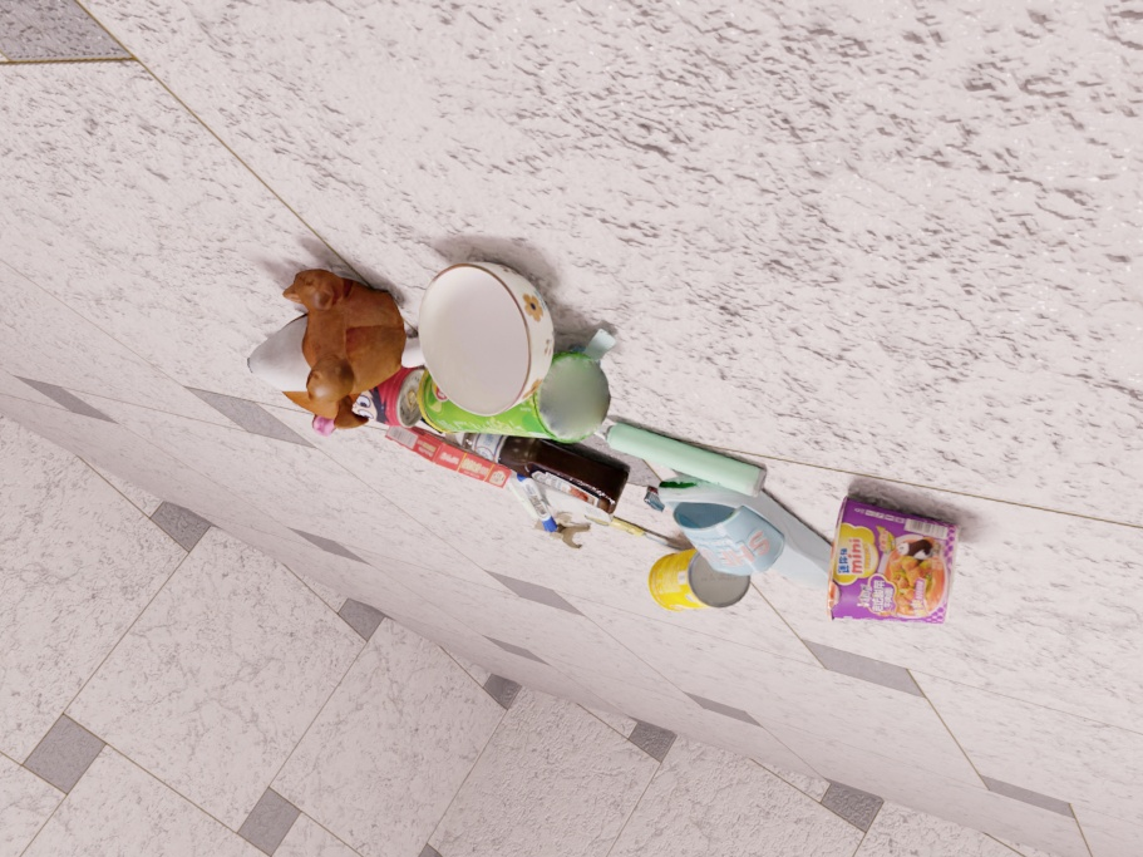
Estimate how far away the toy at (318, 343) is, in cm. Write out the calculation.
Edge pixels: (394, 299), (312, 424)
Physical size parallel to the image plane ≈ 13.5 cm
Size in pixels = √((394 − 312)² + (424 − 299)²) = 149 px
Focal length ≈ 1150 px
Depth = focal length × physical size / size in pixels = 1150 × 13.5 / 149 = 104.2 cm
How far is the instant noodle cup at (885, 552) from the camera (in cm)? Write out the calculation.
Edge pixels: (831, 560), (954, 560)
Physical size parallel to the image plane ≈ 10.5 cm
Size in pixels = 954 − 831 = 123 px
Depth = focal length × physical size / size in pixels = 1150 × 10.5 / 123 = 98.2 cm
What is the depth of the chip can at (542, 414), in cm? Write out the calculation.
Edge pixels: (417, 397), (610, 397)
Physical size parallel to the image plane ≈ 16.4 cm
Size in pixels = 610 − 417 = 193 px
Depth = focal length × physical size / size in pixels = 1150 × 16.4 / 193 = 97.7 cm
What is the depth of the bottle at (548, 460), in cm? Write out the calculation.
Edge pixels: (460, 436), (620, 499)
Physical size parallel to the image plane ≈ 18.0 cm
Size in pixels = √((620 − 460)² + (499 − 436)²) = 172 px
Depth = focal length × physical size / size in pixels = 1150 × 18.0 / 172 = 120.3 cm
